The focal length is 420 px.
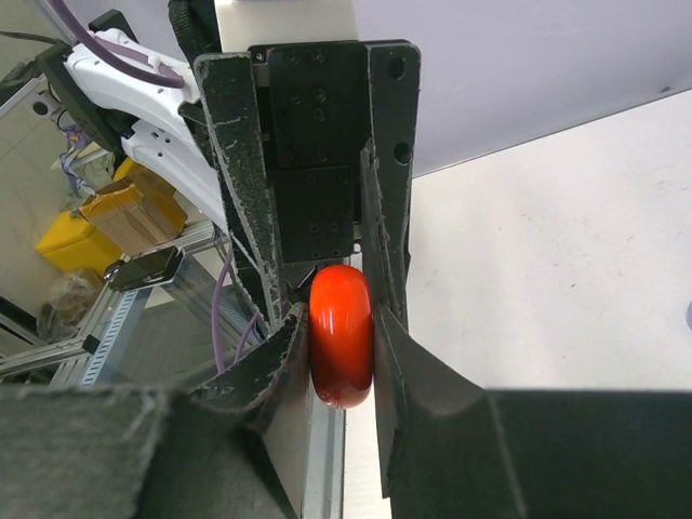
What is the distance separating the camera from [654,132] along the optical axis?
0.56 m

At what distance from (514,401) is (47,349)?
96.4 cm

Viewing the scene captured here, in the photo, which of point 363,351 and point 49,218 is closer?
point 363,351

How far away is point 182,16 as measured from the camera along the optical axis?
0.22 metres

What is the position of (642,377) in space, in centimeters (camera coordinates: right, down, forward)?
(26.7, 10.4, 37.6)

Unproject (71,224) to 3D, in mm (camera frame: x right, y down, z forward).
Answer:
(-1609, -222, 2433)

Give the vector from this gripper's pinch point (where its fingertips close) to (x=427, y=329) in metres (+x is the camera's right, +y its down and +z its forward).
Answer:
(0.097, 0.062, 0.355)

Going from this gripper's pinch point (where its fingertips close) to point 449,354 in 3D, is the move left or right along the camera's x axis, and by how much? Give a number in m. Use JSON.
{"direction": "right", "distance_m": 0.115}

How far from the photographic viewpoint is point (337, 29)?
167 mm

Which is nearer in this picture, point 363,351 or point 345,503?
point 363,351

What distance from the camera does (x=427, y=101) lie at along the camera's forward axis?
27.92 inches

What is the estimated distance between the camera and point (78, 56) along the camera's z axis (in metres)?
0.38

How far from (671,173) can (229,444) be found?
0.63m

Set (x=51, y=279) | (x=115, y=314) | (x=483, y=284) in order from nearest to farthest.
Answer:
1. (x=483, y=284)
2. (x=115, y=314)
3. (x=51, y=279)

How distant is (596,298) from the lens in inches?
17.46

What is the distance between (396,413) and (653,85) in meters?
0.84

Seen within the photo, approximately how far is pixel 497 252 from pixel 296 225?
15.76 inches

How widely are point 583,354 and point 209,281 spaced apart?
720 millimetres

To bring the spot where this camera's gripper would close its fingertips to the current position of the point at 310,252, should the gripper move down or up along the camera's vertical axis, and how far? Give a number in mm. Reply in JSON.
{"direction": "up", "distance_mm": 23}

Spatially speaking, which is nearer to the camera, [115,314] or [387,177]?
[387,177]

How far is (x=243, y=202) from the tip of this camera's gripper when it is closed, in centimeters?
5.6

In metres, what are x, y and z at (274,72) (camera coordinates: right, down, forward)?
(-0.028, -0.073, 0.161)

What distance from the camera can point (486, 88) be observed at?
0.69 m

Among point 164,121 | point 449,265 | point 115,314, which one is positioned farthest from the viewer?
point 115,314

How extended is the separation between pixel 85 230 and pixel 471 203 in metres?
2.35

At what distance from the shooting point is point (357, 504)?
0.41 m

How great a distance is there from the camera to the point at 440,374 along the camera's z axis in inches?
3.34
